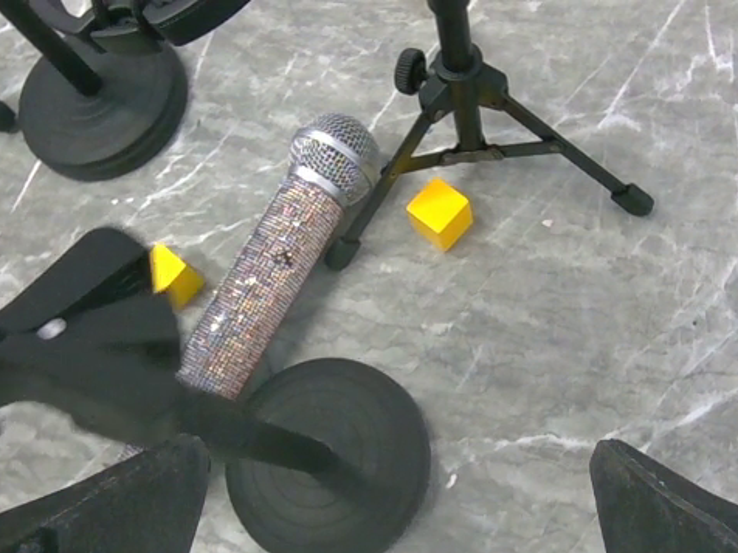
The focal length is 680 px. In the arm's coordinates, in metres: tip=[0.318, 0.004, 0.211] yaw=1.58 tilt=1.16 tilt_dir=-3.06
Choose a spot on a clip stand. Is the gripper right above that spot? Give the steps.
Clip stand: at (459, 85)
Spot straight below the gripper: (474, 516)
Offset right in the picture ≈ 0.004 m
Offset up in the picture ≈ 0.192 m
Picture right, in the arm's axes = (cos(yaw), sin(yaw)) = (cos(1.58), sin(1.58)) = (-0.009, 1.000)
Picture up, in the arm's axes = (-sin(yaw), cos(yaw)) = (-1.000, -0.009)
Move = offset right · picture right + offset up · picture up = 0.004 · (-0.009, 1.000) + 0.192 · (-1.000, -0.009) = (-0.192, 0.002) m
New position = tip + move = (0.318, 0.004) + (-0.192, 0.002) = (0.126, 0.006) m
Distance to move = √((-0.192)² + 0.002²) = 0.192 m
Lined up (within 0.02 m)? 0.192 ≥ 0.02, so no
